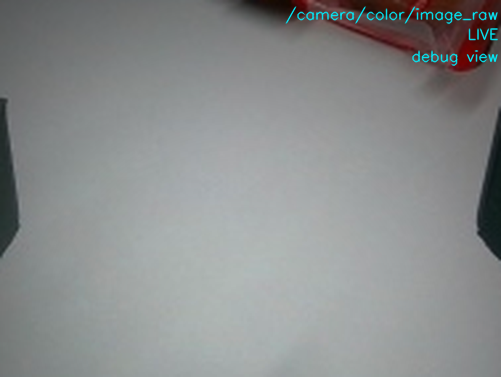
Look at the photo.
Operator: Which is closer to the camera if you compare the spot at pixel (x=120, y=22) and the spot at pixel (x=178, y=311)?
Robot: The spot at pixel (x=178, y=311)
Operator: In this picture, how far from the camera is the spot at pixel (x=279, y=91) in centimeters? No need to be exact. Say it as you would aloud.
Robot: Twenty-five centimetres
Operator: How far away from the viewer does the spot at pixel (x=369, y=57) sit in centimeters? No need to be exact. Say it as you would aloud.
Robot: Twenty-eight centimetres
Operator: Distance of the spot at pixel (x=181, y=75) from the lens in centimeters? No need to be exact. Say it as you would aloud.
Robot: Twenty-five centimetres
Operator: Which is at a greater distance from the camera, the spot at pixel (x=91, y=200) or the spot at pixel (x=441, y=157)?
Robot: The spot at pixel (x=441, y=157)
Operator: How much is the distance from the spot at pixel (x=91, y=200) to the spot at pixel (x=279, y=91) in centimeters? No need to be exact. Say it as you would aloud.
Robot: Ten centimetres
